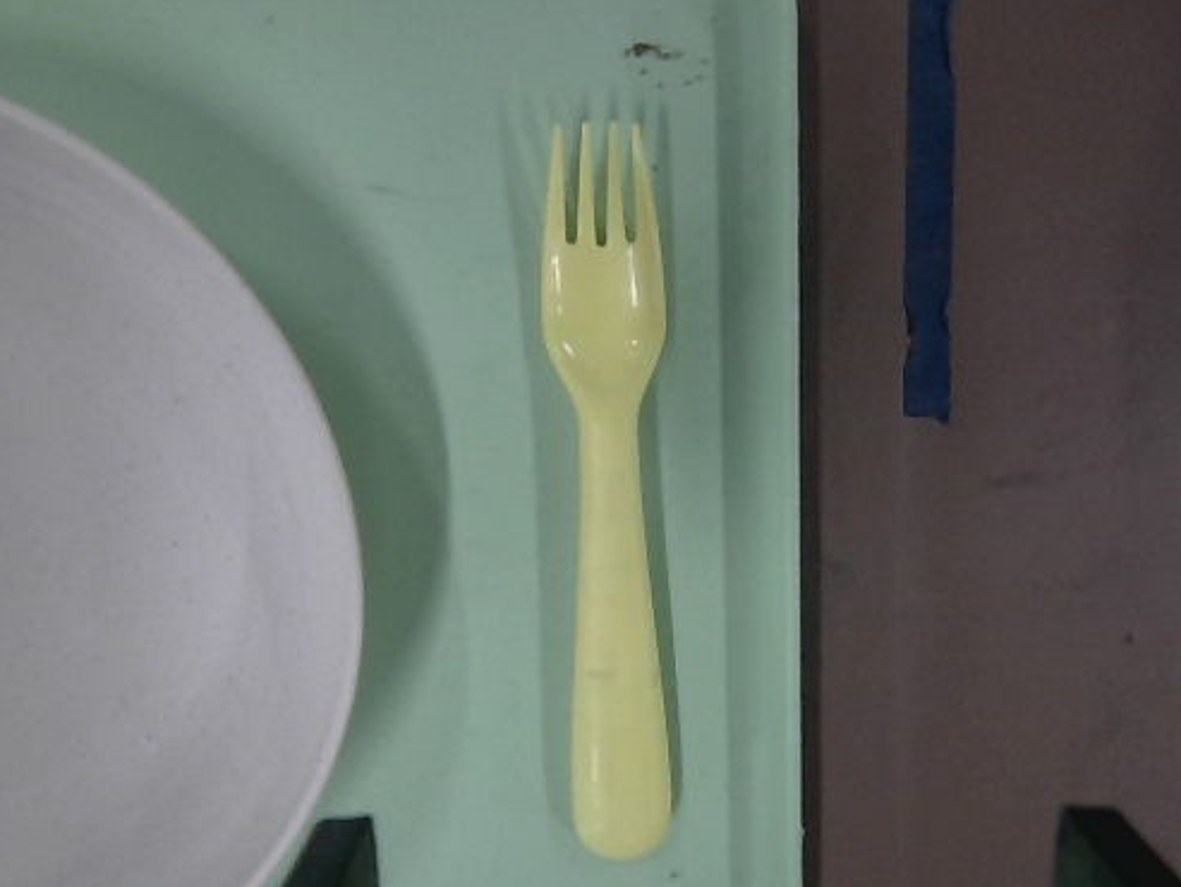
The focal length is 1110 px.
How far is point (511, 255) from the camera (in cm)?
23.1
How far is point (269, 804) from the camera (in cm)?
23.7
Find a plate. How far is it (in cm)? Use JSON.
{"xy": [94, 533], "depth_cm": 23.3}
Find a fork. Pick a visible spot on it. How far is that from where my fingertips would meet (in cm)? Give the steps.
Where the fingertips would meet: pixel (710, 840), depth ≈ 16.0 cm
Fork: pixel (612, 557), depth ≈ 23.9 cm
Ahead = object depth - fingertip depth = 23.9 - 16.0 = 7.9 cm
Right of the fingertips ≈ -1.5 cm
Down from the fingertips ≈ -3.3 cm
Distance = √(ahead² + right² + down²) = √(7.9² + (-1.5)² + (-3.3)²) = 8.7 cm
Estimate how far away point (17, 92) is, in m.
0.218
